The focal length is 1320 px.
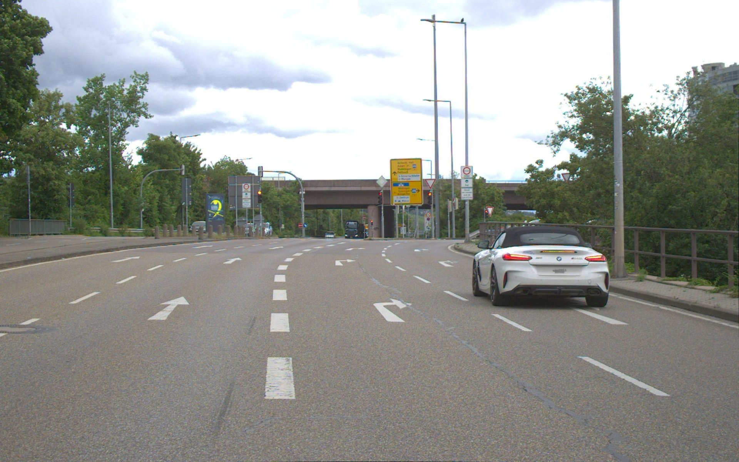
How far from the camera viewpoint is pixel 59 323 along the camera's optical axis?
57.6 feet

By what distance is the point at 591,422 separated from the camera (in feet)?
31.8

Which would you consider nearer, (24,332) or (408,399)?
(408,399)

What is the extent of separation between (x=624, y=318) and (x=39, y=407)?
11.3m

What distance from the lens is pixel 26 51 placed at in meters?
55.1

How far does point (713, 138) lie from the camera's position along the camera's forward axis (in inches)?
1323

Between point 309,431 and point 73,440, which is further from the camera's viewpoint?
point 309,431

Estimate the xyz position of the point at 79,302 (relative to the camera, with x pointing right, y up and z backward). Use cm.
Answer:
(-469, -123, -2154)

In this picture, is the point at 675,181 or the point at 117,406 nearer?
the point at 117,406

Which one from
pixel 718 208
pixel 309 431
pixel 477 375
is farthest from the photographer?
pixel 718 208

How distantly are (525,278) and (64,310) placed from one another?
7.00 meters

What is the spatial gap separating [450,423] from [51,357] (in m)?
5.41

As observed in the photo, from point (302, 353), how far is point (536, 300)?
785cm

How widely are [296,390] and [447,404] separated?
1399mm

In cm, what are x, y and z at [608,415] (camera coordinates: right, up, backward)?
(185, -144, -1012)

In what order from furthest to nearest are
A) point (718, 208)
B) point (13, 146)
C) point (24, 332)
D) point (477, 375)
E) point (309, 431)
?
point (13, 146), point (718, 208), point (24, 332), point (477, 375), point (309, 431)

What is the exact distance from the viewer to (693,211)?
94.9ft

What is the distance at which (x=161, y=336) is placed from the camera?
15826mm

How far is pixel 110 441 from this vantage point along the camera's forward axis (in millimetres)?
8769

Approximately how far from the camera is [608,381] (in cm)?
1207

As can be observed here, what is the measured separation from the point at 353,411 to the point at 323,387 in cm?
143

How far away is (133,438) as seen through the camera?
8.78m

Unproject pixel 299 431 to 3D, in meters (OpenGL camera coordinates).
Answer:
(-0.47, -1.42, -9.21)
